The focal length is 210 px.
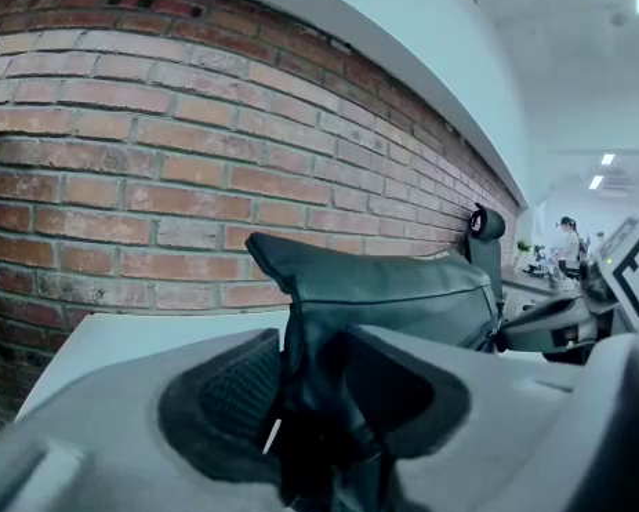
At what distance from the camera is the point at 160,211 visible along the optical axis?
300 millimetres

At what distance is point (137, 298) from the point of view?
305 mm

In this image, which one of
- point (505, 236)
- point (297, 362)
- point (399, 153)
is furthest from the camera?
point (505, 236)

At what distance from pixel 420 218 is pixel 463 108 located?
1.405 ft

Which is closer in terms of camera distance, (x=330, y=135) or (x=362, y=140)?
(x=330, y=135)

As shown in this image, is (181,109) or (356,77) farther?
(356,77)

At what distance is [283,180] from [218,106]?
0.193 m

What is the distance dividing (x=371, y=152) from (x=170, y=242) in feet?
1.718

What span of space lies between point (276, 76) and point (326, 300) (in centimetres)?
47.3

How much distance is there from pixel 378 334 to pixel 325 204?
1.353 feet

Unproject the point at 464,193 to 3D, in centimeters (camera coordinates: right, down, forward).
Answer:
(71.3, -28.7, 87.5)

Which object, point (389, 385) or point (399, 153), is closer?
point (389, 385)

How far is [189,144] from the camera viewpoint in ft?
0.977

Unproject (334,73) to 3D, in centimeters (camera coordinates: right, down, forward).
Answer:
(4.2, -45.3, 40.5)

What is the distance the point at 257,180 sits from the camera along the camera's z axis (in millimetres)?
379

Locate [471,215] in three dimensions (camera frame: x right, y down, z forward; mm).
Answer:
(810, -194, 958)

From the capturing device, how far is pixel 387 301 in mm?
128

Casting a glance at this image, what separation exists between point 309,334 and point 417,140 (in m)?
0.756

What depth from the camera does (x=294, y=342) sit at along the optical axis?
0.102m

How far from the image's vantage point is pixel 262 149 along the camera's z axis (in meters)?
0.369

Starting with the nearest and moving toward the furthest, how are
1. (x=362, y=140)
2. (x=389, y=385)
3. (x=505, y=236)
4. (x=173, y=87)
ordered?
1. (x=389, y=385)
2. (x=173, y=87)
3. (x=362, y=140)
4. (x=505, y=236)

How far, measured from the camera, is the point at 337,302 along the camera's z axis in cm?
11.0

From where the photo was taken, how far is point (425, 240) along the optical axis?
73.6 cm
